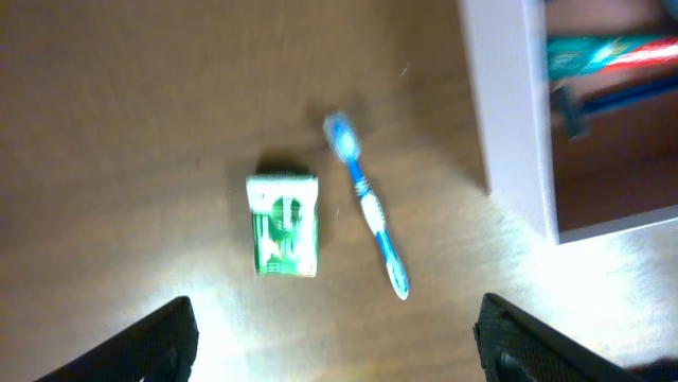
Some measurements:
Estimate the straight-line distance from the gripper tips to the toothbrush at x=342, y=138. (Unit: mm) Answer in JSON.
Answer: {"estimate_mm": 189}
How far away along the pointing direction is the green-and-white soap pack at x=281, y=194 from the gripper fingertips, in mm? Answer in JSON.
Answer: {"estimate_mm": 173}
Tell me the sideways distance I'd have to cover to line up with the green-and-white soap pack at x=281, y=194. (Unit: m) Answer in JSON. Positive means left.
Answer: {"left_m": 0.046}
